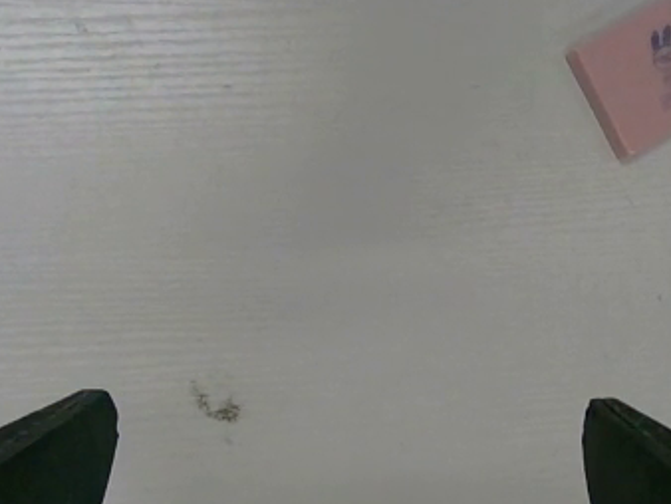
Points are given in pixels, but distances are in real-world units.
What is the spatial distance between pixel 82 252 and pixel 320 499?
0.450 ft

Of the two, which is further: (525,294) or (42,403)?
(525,294)

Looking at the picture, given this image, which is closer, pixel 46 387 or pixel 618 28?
pixel 46 387

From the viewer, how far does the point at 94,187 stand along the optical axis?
30.8 centimetres

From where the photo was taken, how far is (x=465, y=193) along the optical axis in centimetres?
32.8

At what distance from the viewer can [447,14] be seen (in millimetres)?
330

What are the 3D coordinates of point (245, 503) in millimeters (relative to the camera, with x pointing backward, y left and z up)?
(-311, 37, -102)

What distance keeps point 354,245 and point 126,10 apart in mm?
127

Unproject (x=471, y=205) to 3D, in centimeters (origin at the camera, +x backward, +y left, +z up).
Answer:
(-32.9, -5.8, 1.9)

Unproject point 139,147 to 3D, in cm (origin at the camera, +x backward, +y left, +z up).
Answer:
(-31.1, 7.6, 4.0)

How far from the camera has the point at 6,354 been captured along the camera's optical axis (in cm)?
30.1

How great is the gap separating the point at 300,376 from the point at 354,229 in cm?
6.4

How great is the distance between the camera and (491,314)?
328 mm

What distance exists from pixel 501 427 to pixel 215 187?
15.6 centimetres

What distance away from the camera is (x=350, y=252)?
0.32 meters

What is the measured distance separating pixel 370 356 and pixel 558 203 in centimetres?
10.5

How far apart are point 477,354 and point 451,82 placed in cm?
11.5

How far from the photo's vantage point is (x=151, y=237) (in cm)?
31.0

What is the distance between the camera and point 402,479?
32.0 centimetres

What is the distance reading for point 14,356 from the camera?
301mm

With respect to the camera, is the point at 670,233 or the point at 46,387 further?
the point at 670,233
